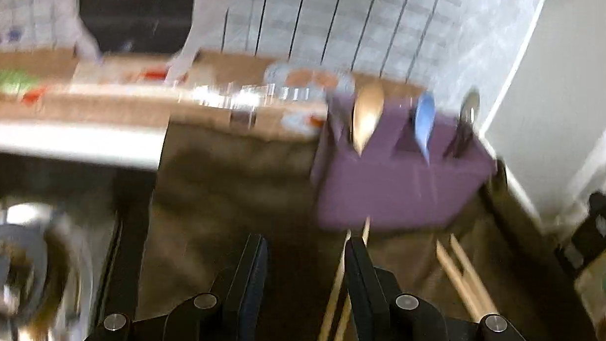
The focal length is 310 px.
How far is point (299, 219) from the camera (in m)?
0.308
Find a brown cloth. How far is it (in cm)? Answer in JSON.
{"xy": [224, 187], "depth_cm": 30.9}
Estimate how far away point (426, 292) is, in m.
0.270
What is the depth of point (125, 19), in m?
0.288
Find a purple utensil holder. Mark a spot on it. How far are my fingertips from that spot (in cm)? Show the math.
Where the fingertips would meet: pixel (303, 243), depth ≈ 13.1 cm
Purple utensil holder: pixel (389, 185), depth ≈ 27.9 cm
Ahead = object depth - fingertip depth = 27.9 - 13.1 = 14.8 cm
Right of the fingertips ≈ 8.1 cm
Down from the fingertips ≈ -1.5 cm
Distance = sqrt(ahead^2 + right^2 + down^2) = sqrt(14.8^2 + 8.1^2 + (-1.5)^2) = 16.9 cm
